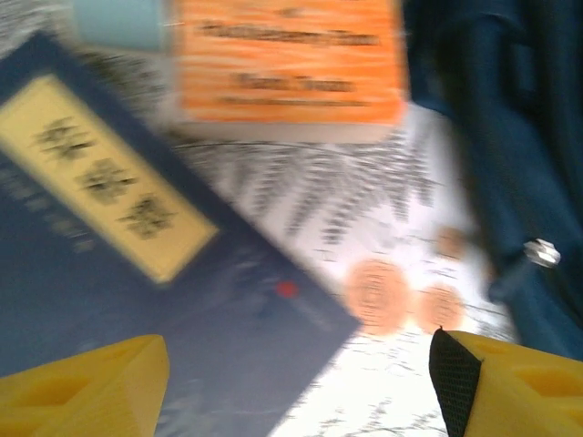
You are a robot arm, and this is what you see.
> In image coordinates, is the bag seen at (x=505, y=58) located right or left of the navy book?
right
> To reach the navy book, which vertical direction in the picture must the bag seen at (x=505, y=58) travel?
down
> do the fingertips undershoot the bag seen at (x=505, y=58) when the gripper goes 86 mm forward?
yes
